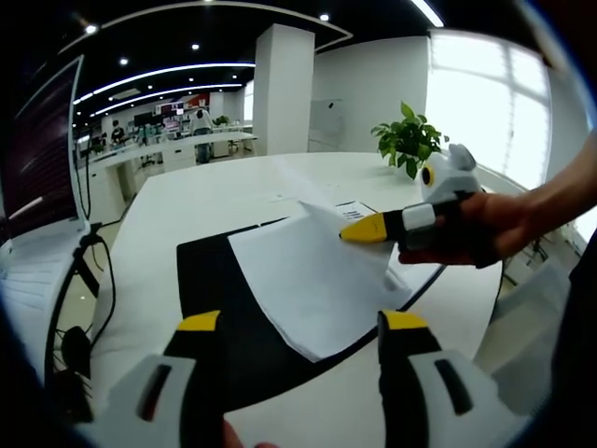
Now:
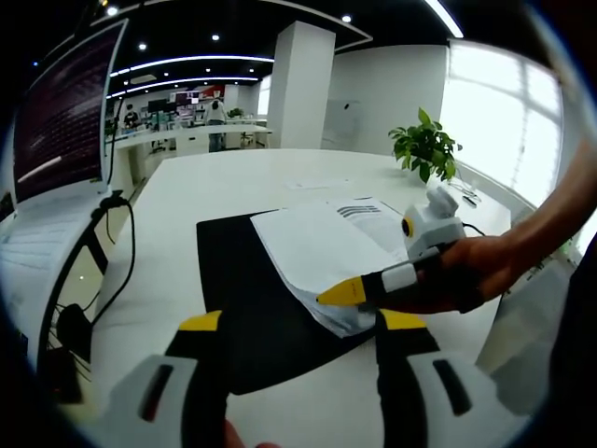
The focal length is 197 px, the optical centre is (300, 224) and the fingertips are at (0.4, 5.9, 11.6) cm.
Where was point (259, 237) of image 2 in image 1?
[236, 259]
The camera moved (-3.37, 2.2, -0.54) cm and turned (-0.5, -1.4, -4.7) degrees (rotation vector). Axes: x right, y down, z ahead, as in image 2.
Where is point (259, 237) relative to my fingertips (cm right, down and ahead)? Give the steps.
Same point in image 1: (236, 259)
Lens distortion: too large to triangulate
Depth by eye ≈ 34.2 cm
Right of the camera ≈ -7.3 cm
Down from the camera ≈ 2.3 cm
Offset = (right, down, depth) − fingertips = (-7.3, 2.3, 34.2) − (0.4, 5.9, 11.6) = (-7.7, -3.6, 22.6) cm
Between the fingers? no
